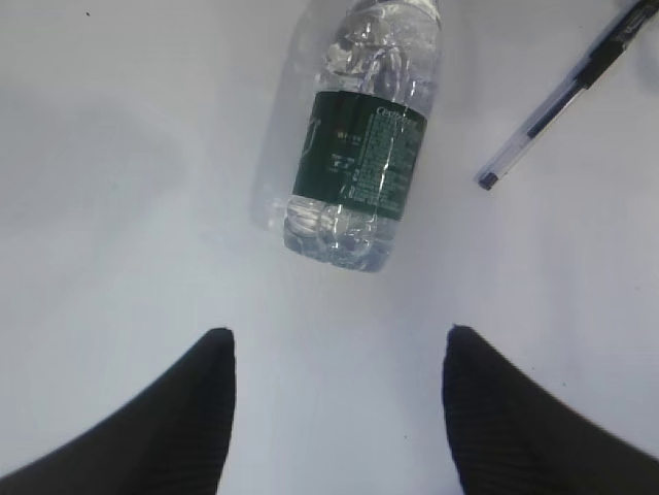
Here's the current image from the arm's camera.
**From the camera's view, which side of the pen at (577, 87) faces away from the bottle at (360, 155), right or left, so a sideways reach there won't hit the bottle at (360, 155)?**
right

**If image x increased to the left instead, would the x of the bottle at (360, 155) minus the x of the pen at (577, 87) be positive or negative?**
positive

